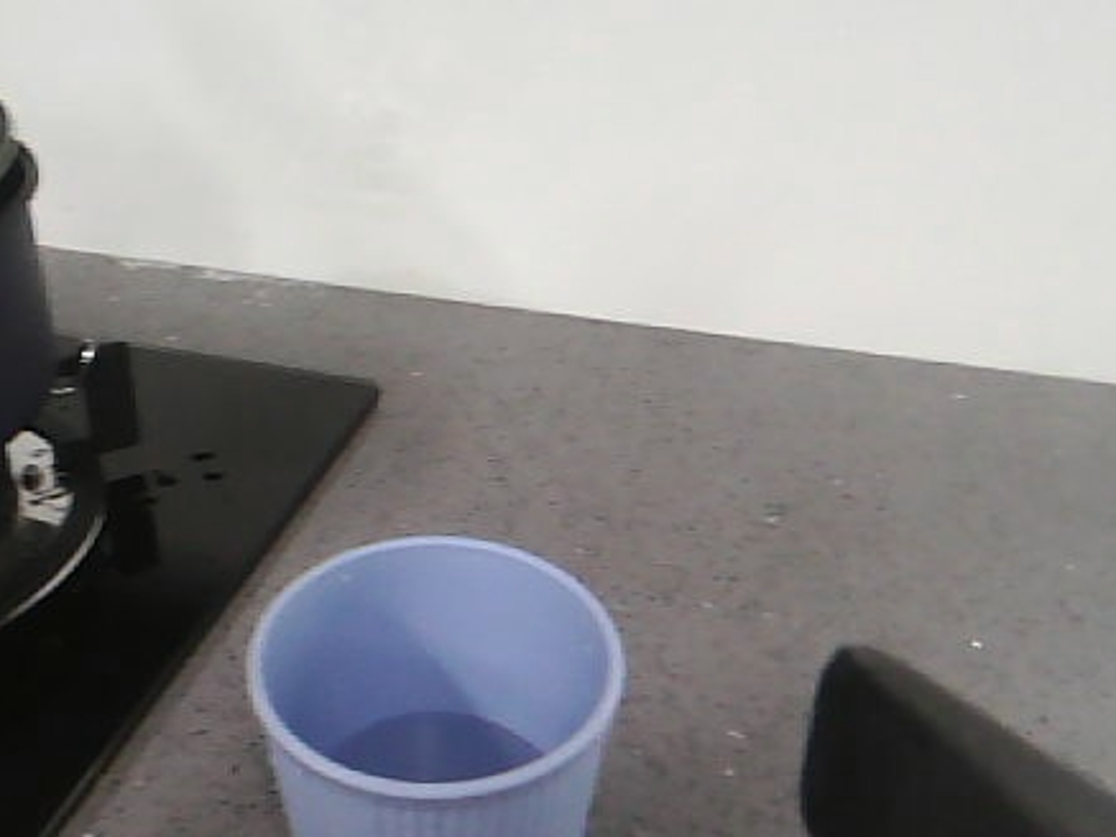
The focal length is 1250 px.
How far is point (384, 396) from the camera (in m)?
0.577
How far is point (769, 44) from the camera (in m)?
0.538
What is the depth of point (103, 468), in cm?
52.8
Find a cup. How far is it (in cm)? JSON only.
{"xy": [435, 677], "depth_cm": 32.4}
